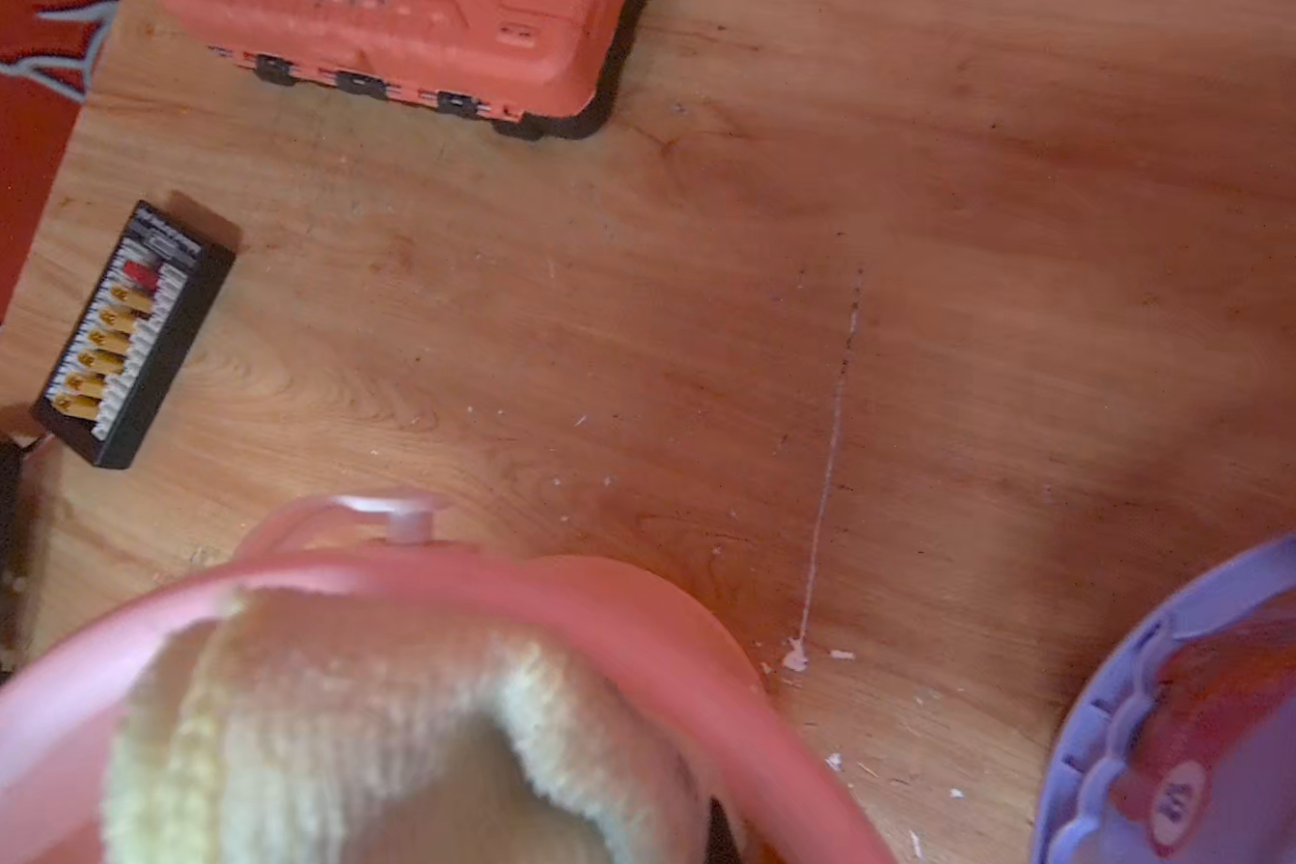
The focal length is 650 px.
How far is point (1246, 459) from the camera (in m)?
0.263
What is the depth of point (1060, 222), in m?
0.291
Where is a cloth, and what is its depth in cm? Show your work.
Pixel: (389, 794)
Endpoints: (104, 798), (701, 859)
Apparent size = sqrt((701 - 104)^2 + (859 - 798)^2) = 600 px
Actual size ≈ 6.5 cm
Depth = focal length * actual size / apparent size = 650 * 6.5 / 600 = 7.0 cm
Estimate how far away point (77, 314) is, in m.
0.437
